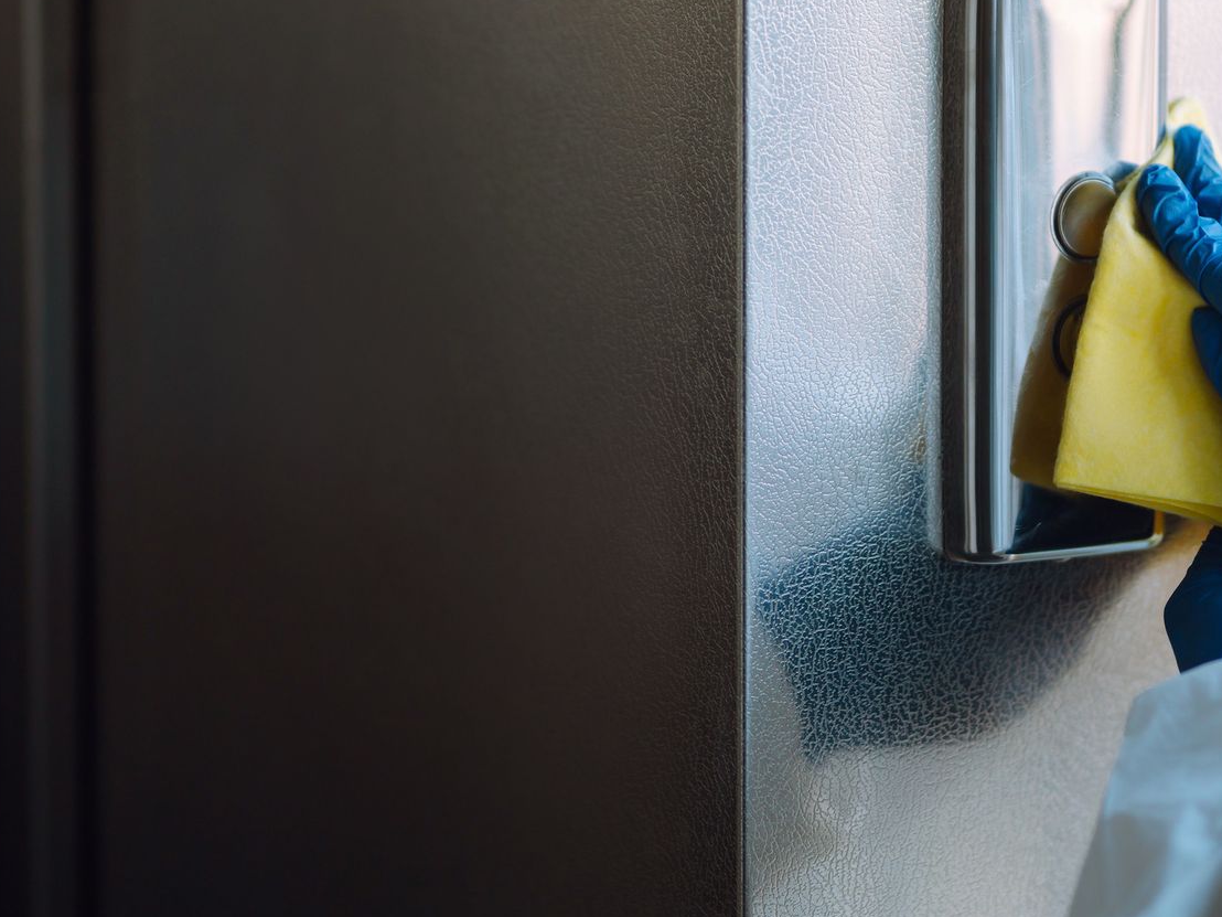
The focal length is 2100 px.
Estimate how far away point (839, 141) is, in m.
0.730
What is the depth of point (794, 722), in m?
0.729
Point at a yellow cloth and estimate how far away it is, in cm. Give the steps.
Location: (1153, 387)
Opposite edges: (1175, 104), (1182, 514)
Span in the image = sqrt((1182 - 1175)^2 + (514 - 104)^2) = 410 px
Real span: about 14.5 cm
Depth = focal length * real span / span in the image = 2100 * 14.5 / 410 = 74.3 cm
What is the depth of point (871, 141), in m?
0.734
